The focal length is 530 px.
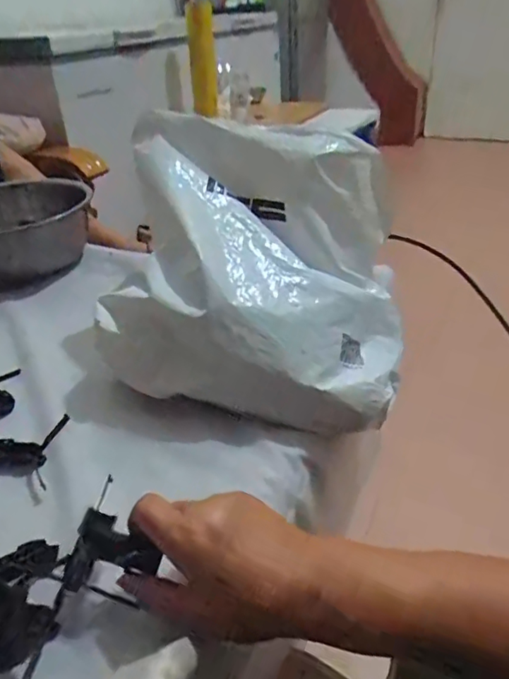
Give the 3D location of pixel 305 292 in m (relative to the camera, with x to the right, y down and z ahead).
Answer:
(0.044, -0.041, 0.465)

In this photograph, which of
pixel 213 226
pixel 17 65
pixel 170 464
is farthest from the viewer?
pixel 17 65

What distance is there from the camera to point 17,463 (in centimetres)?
43.7

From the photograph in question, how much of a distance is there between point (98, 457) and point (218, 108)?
193.8 centimetres

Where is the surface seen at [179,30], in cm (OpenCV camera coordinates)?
(-25.4, -104.9, 180.7)

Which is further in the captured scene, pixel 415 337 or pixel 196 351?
pixel 415 337

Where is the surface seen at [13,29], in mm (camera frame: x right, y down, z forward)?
(-761, -976, 1680)

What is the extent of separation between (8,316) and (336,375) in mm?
415

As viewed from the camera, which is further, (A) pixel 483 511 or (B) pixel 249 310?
(A) pixel 483 511

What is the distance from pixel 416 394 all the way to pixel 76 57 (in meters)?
1.585

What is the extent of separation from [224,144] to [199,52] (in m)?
1.612

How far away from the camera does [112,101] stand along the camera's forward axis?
1.713 m

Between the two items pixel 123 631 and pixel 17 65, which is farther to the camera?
pixel 17 65

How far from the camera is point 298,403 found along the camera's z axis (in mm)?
451

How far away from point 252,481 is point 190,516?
0.108m

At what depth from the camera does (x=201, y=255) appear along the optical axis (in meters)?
0.458

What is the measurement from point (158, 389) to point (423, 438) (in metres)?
0.362

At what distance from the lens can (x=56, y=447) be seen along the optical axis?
17.58 inches

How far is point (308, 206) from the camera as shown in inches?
20.57

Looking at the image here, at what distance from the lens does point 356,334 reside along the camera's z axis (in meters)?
0.484

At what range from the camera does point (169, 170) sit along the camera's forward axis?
1.652ft

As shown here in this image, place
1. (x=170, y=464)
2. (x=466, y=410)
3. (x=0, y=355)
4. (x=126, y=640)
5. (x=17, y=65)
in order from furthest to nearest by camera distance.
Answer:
(x=17, y=65) > (x=466, y=410) > (x=0, y=355) > (x=170, y=464) > (x=126, y=640)

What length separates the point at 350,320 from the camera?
18.94 inches
